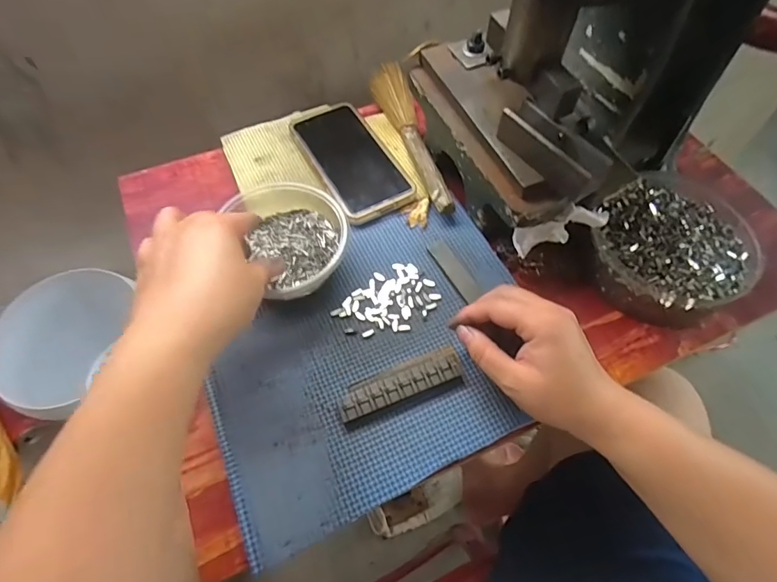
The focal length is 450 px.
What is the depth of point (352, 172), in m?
0.466
